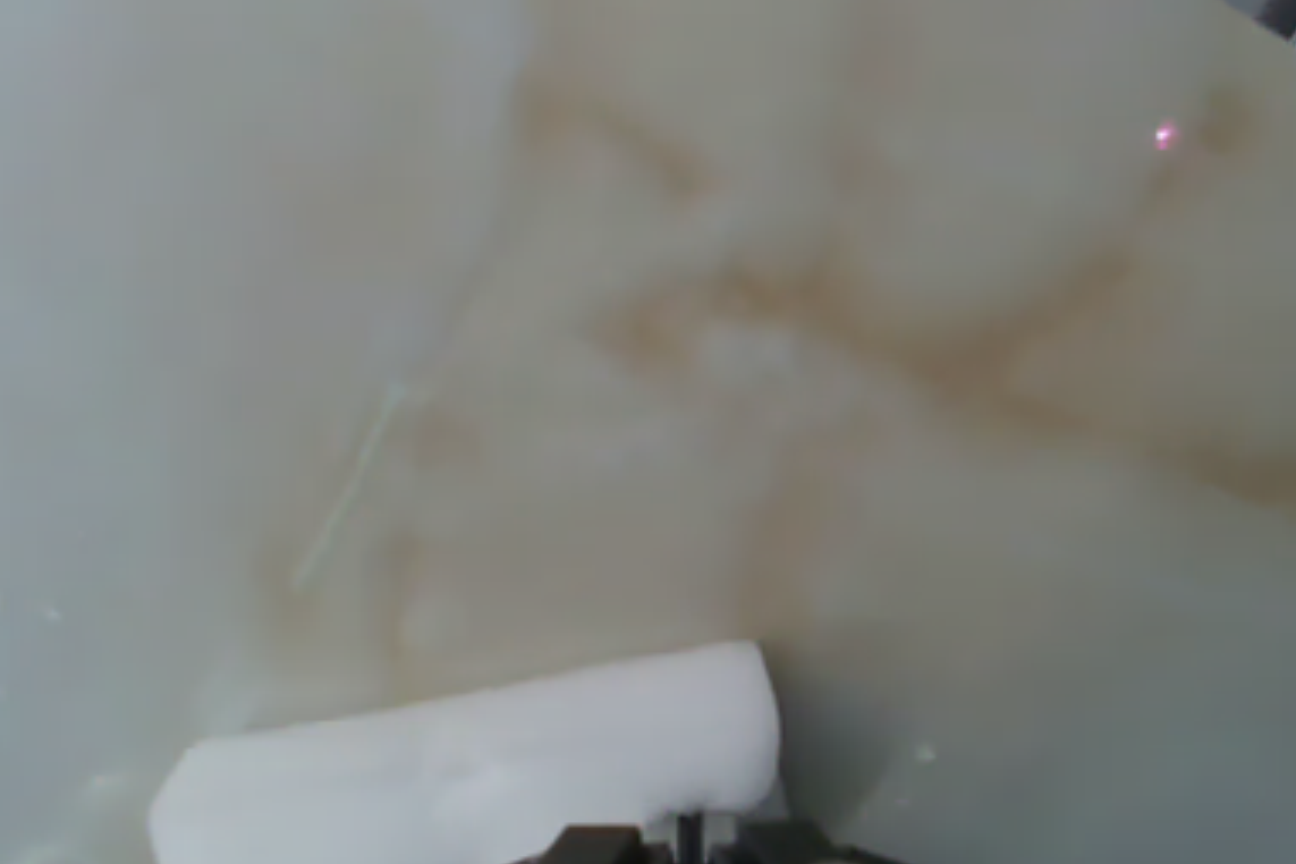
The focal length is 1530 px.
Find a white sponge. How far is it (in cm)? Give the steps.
Position in the image: (321, 821)
Endpoints: (159, 861), (777, 741)
Apparent size = √((777 - 159)² + (861 - 741)²) = 630 px
Actual size ≈ 9.5 cm
Depth = focal length × actual size / apparent size = 1530 × 9.5 / 630 = 23.1 cm
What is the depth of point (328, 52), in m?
0.255
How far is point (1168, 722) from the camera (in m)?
0.280
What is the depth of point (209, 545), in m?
0.265
